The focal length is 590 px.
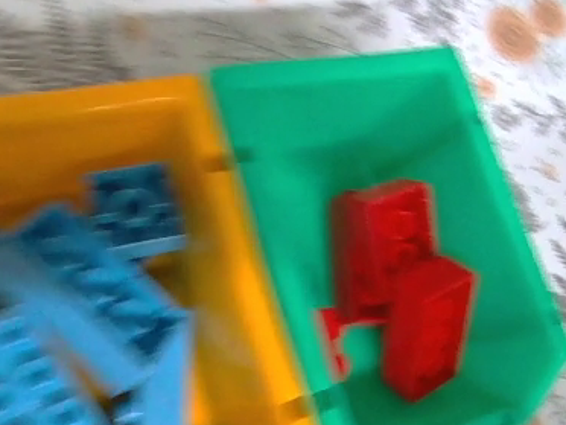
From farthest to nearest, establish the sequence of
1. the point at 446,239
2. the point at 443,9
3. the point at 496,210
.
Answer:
the point at 443,9
the point at 446,239
the point at 496,210

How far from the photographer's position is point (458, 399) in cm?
27.8

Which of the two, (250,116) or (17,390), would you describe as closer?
(17,390)

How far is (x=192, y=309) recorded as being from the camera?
245 millimetres

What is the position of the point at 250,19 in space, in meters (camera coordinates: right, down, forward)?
(-0.018, -0.105, 0.330)

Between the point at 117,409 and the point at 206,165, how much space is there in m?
0.10

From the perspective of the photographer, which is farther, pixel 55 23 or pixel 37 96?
pixel 55 23

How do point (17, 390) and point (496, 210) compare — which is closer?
point (17, 390)

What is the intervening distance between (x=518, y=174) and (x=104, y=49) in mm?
252

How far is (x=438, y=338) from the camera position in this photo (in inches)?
10.47

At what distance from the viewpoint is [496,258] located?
26.0 centimetres

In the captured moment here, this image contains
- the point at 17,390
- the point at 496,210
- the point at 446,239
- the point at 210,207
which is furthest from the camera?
the point at 446,239

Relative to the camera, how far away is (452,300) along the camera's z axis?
0.851 ft

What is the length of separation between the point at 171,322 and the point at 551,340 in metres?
0.15

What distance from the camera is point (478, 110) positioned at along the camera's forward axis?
0.27m

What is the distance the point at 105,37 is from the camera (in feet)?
0.96

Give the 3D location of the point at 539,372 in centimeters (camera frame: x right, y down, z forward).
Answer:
(10.8, 6.8, 25.2)

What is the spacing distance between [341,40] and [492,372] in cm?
19.8

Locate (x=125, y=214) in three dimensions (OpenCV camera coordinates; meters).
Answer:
(-0.060, 0.001, 0.222)

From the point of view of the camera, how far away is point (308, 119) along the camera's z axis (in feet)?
0.88

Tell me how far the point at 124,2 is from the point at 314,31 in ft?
0.35

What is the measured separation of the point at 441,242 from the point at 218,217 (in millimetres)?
126

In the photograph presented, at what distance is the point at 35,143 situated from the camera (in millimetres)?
199
